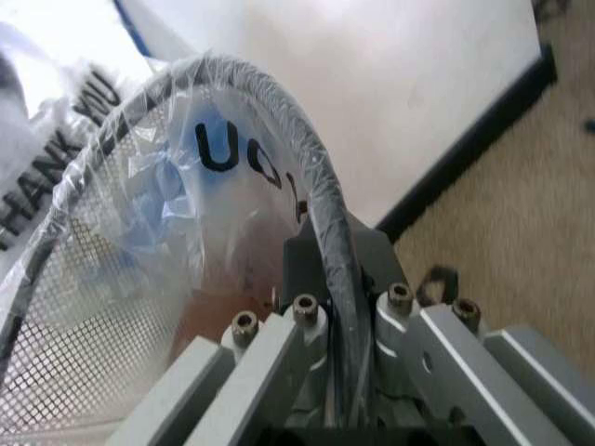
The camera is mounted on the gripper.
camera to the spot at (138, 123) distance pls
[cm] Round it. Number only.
16

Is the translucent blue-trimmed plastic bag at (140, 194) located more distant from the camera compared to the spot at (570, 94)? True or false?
False.

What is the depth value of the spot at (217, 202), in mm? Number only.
183

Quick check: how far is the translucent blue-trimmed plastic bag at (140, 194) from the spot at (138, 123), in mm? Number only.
37

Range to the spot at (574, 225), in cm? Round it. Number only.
39

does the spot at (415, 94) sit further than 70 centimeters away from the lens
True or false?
False.

